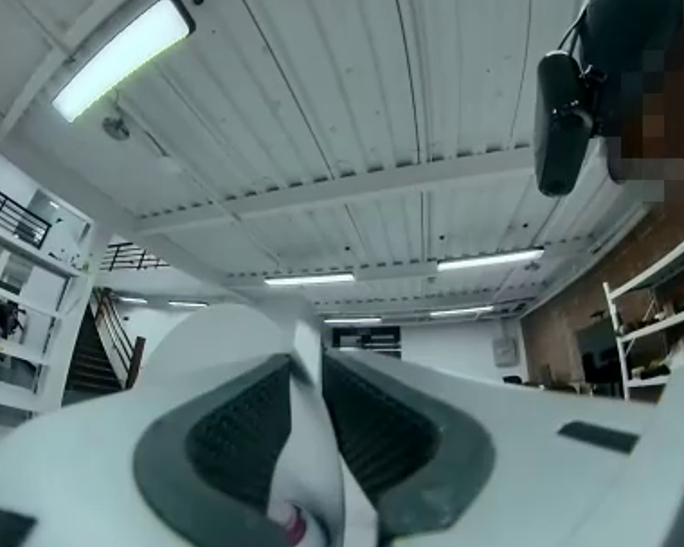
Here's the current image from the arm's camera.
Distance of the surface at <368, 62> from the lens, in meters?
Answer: 1.282
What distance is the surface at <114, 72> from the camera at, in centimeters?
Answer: 83.6
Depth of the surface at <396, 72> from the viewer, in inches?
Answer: 53.3
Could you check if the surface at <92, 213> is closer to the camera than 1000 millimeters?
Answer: no
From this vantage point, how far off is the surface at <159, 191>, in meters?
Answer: 2.409
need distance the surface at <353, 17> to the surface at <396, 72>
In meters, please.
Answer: 0.438
